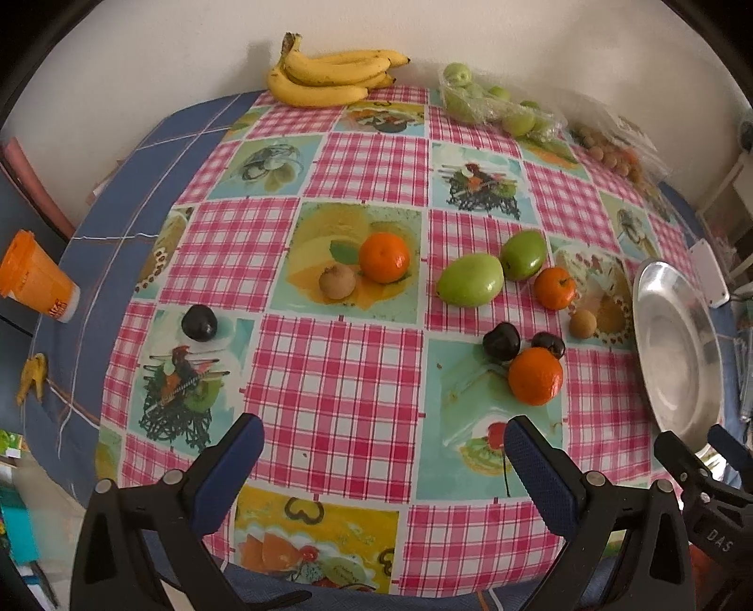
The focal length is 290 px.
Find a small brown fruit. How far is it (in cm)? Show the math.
Pixel: (338, 278)
Edges: (321, 290), (354, 272)
Apparent span = √((354 - 321)² + (290 - 272)²) = 38 px
True span ≈ 2.6 cm
Depth = focal length × true span / apparent span = 290 × 2.6 / 38 = 19.8 cm
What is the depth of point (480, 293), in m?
0.192
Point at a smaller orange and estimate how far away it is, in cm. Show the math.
Pixel: (382, 255)
Edges: (358, 258), (409, 258)
Apparent span = 409 - 358 = 51 px
True span ≈ 3.7 cm
Depth = focal length × true span / apparent span = 290 × 3.7 / 51 = 21.0 cm
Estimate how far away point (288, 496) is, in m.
0.164
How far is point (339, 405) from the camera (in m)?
0.188
